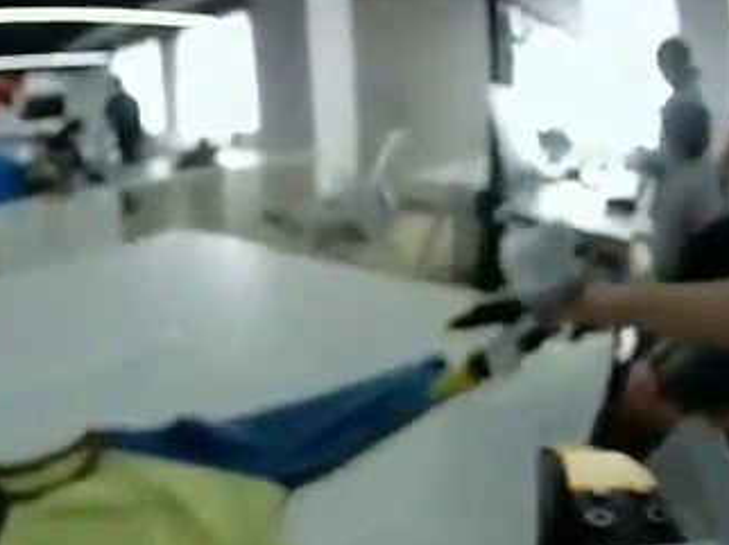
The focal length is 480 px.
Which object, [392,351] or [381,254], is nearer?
[392,351]

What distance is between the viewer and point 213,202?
309.8 centimetres

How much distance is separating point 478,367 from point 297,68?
14.855 feet

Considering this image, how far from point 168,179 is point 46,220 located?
0.901 metres

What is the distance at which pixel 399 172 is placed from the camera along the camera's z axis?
8.690ft

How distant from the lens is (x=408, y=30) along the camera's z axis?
5035 mm

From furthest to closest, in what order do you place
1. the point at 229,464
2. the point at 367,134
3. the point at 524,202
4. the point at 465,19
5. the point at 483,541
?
the point at 367,134, the point at 465,19, the point at 524,202, the point at 229,464, the point at 483,541

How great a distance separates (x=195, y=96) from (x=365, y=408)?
563.1 cm

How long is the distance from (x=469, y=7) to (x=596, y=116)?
1828 mm

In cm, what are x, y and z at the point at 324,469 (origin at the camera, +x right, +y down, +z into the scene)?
(-3.1, 19.0, 44.1)

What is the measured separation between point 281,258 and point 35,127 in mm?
4810

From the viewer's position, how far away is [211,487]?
0.394 meters

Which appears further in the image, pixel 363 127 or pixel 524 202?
pixel 363 127

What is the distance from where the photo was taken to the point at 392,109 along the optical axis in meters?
5.407

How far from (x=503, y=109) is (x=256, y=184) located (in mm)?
2653

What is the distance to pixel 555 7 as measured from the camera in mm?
868

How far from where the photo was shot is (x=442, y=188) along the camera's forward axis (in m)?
2.473

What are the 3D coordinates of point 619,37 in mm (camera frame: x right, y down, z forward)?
(2566, -2116, 3742)

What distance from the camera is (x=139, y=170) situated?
10.212ft

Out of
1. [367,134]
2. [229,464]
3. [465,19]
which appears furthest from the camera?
[367,134]

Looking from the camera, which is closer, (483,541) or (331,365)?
(483,541)

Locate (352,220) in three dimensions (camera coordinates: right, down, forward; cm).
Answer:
(-6.4, -27.6, 256.5)

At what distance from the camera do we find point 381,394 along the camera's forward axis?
57.3 cm
